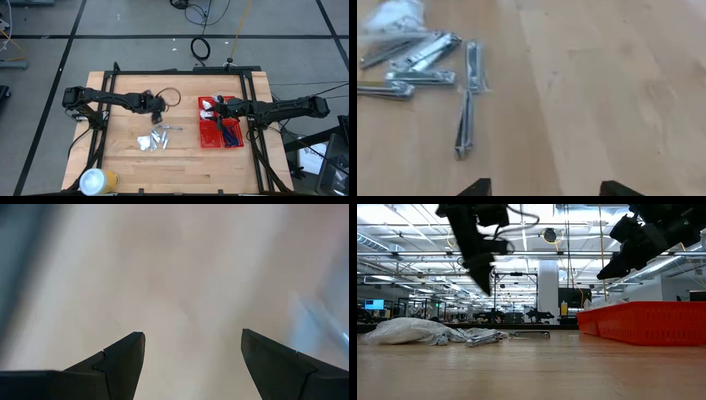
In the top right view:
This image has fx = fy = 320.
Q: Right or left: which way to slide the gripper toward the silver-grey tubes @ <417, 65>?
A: left
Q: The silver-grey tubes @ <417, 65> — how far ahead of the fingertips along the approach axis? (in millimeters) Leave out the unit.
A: 269
